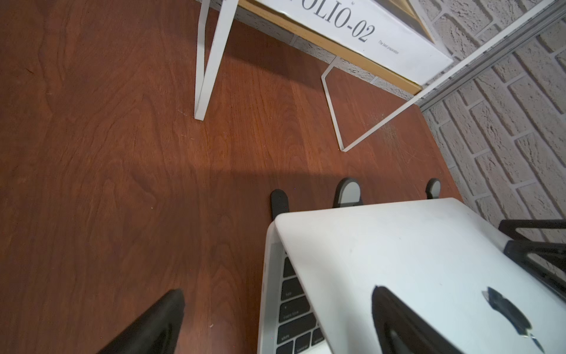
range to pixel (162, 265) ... 0.204 m.
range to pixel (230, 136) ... 0.302 m.
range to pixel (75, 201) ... 0.192 m.
